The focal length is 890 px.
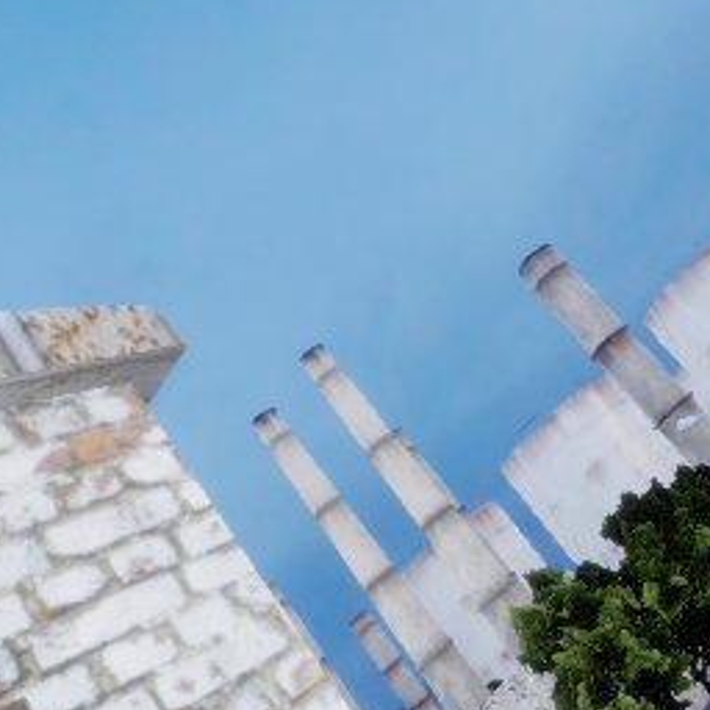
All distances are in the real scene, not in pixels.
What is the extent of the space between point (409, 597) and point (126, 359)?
2351 inches

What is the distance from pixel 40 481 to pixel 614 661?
1144 inches

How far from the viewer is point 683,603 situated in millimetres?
32040

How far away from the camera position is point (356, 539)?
6499cm

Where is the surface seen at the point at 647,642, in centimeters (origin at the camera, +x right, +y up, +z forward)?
(1042, -987, 3097)

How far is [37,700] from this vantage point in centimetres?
471

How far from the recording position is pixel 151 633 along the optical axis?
5.17m

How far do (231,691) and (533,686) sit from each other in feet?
117

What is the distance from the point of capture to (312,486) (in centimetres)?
6677

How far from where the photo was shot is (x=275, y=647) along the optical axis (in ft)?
17.9

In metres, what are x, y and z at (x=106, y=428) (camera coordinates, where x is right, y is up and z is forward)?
(-1.39, -0.38, 5.93)

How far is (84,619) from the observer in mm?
5064

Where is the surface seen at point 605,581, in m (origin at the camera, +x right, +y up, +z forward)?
(9.78, -8.44, 33.81)

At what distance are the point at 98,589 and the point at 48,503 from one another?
0.56 m

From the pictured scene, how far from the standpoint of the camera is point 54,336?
19.0 ft

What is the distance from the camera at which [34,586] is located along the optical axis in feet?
16.6
